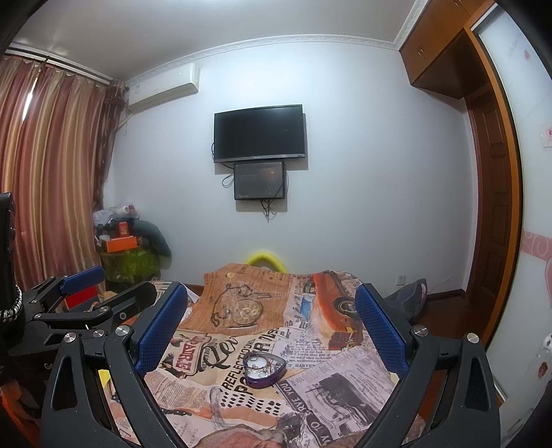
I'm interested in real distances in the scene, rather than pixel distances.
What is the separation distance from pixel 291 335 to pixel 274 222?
114.5cm

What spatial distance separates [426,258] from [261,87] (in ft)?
6.86

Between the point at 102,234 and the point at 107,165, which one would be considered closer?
the point at 102,234

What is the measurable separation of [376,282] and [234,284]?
131.0cm

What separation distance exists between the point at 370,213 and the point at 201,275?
1552 mm

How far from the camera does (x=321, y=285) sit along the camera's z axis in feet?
3.19

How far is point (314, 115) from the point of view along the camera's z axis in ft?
4.98

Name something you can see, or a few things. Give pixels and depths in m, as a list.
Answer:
- smaller screen (259, 181): 1.586 m
- dark television (259, 133): 1.533 m

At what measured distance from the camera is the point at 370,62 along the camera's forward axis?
4.386 ft

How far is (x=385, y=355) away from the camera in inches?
3.21

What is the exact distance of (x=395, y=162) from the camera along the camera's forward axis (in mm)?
1459

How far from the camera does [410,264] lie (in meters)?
1.55

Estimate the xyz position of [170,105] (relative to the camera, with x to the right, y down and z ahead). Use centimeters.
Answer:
(-97.2, -121.4, 169.3)

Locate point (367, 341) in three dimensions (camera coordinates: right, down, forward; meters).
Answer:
(0.343, 0.396, 0.611)

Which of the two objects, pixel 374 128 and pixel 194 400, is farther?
pixel 374 128

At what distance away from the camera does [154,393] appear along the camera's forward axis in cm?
30.2

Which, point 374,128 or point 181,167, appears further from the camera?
point 181,167

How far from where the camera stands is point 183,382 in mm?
358
